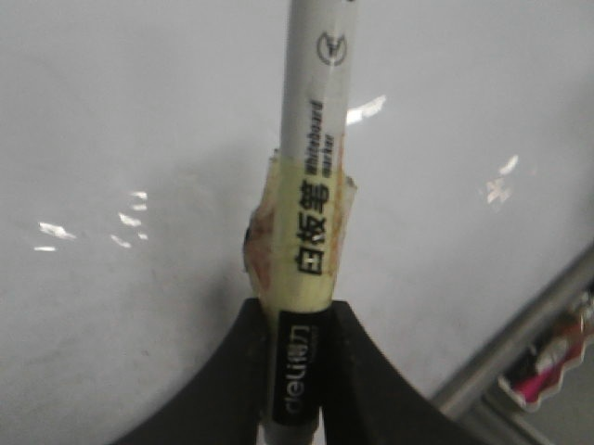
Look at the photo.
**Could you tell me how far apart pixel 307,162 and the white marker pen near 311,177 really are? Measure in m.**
0.003 meters

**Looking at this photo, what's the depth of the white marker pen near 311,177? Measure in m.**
0.087 meters

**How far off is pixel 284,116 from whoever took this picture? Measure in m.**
0.087 meters

